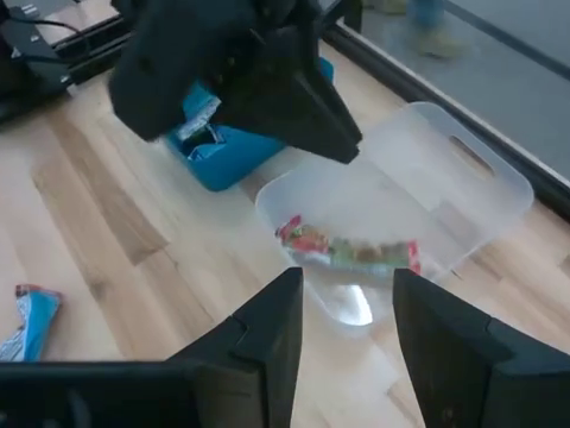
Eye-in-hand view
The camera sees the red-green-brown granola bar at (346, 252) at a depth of 36 cm.
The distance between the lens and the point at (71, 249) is 41 cm.
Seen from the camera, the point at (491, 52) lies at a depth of 179 cm.
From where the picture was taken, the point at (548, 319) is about 32 cm away.
